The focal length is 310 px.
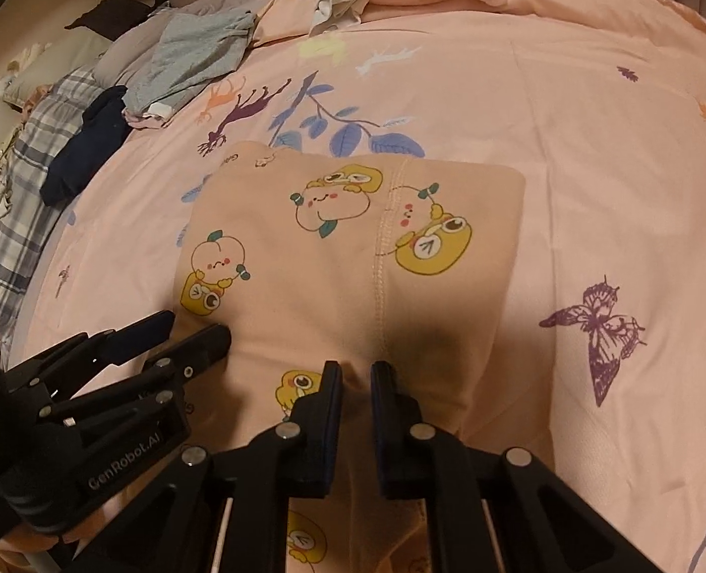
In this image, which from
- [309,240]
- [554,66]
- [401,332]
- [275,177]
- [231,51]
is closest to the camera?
[401,332]

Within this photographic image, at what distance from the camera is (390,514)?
93mm

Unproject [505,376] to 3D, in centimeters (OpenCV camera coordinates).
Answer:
(6.4, 3.8, 11.6)

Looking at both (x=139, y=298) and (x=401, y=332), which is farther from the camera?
(x=139, y=298)

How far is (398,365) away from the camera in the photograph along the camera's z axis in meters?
0.112

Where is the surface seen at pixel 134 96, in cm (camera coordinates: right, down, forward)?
(-41.9, -36.3, 39.5)

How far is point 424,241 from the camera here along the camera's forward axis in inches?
4.58

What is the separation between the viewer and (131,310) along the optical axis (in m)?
0.211

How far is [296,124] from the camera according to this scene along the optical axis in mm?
241

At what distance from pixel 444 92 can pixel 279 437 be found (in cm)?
25.2

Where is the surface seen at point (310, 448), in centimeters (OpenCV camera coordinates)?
(-1.2, 4.3, 7.5)

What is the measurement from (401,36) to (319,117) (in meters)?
0.164

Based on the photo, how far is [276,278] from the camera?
0.466 feet

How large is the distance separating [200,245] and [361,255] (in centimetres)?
10.1

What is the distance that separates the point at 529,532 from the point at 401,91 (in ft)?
0.915

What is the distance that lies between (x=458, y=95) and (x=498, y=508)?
0.255 m

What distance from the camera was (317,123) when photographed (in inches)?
9.12

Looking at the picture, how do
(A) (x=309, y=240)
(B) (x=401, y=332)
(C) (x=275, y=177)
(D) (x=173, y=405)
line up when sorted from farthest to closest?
1. (C) (x=275, y=177)
2. (A) (x=309, y=240)
3. (B) (x=401, y=332)
4. (D) (x=173, y=405)

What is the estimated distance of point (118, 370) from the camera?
190 millimetres

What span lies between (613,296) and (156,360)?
212mm

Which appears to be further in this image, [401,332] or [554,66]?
[554,66]

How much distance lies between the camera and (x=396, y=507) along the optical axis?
9.2 centimetres

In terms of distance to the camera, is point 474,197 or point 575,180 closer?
point 474,197
